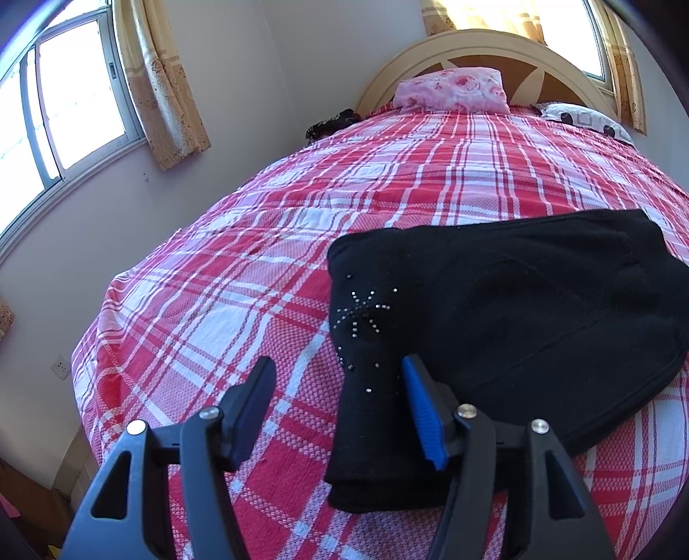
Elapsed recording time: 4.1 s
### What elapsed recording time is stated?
The stated elapsed recording time is 4.1 seconds.

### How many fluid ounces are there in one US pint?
16 US fluid ounces

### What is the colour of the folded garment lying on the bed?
Black

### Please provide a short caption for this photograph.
A gripper reaches towards a folded garment on a bed.

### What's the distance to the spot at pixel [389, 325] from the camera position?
roughly 12.1 cm

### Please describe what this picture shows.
A two-jawed gripper is positioned at a folded dark garment lying on a bed with a checked cover, in a room with pale walls and curtained windows.

